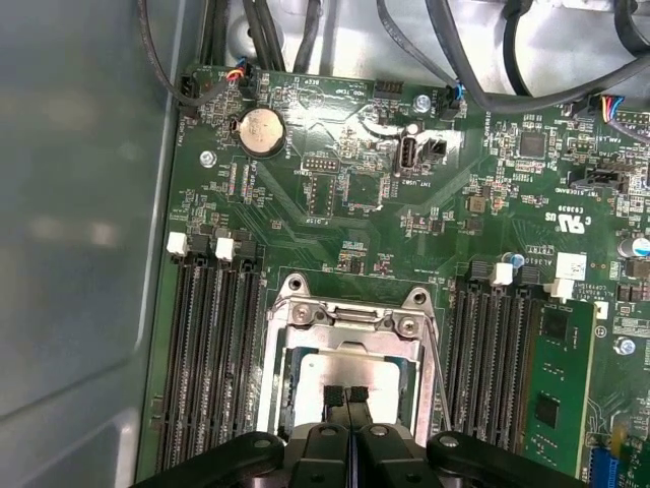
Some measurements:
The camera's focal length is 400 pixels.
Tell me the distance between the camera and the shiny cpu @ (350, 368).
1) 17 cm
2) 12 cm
1

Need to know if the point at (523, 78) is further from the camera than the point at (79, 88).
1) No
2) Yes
2

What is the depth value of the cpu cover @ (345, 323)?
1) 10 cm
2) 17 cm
2

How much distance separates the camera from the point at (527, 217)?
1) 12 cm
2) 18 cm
2

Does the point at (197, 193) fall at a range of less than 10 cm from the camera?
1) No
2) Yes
1

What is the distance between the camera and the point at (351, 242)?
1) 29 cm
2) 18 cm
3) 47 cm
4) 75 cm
2

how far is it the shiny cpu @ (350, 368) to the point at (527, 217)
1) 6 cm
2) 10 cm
2

